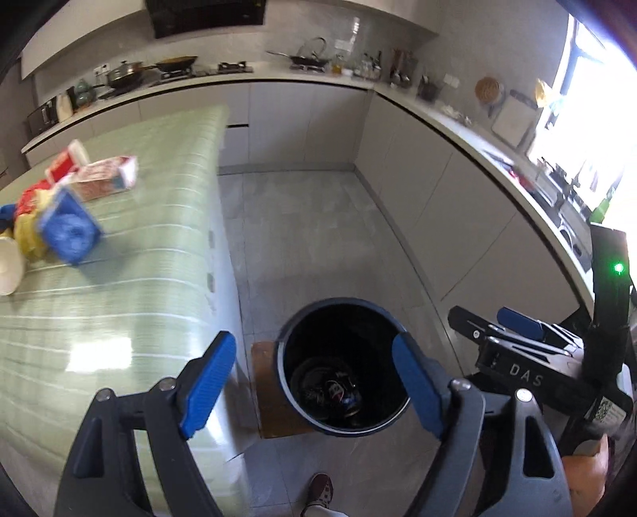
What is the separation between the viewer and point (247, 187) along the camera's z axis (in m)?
1.659

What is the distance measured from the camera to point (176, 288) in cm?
18.2

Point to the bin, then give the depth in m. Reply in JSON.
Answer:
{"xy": [344, 367], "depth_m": 0.546}

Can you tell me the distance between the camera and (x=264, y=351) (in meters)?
0.592

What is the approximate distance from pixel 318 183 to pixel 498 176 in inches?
52.33

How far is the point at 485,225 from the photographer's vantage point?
0.816 metres

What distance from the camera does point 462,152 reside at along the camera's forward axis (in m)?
0.847

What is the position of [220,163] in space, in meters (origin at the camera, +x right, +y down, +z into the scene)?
(-0.694, -0.822, 1.637)

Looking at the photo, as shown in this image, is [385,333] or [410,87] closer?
[385,333]

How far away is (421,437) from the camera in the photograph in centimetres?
82.3

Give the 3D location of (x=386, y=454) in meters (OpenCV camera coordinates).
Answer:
(0.316, 0.772, 0.775)

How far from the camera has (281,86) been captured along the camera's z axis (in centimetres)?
123.6

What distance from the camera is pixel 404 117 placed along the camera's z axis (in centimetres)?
114.9

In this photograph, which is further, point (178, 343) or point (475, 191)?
point (475, 191)

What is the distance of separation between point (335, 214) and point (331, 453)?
138.5 cm

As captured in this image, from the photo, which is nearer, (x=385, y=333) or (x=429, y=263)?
(x=385, y=333)

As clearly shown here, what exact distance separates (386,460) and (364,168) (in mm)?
1887

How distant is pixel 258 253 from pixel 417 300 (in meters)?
0.918
